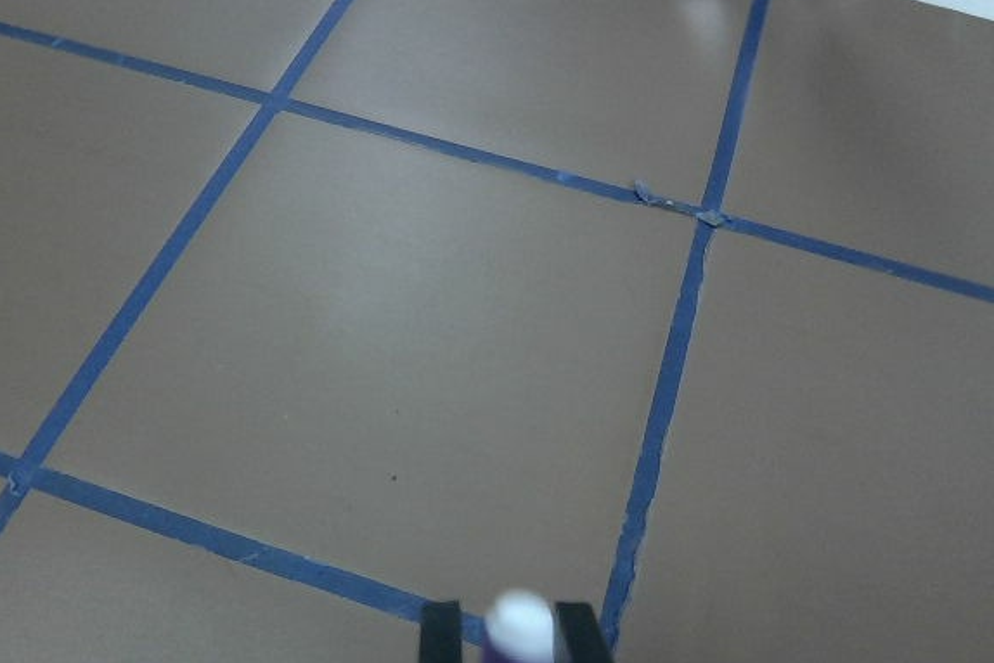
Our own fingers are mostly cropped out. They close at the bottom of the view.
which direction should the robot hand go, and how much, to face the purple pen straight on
right by 3 mm / down by 5 mm
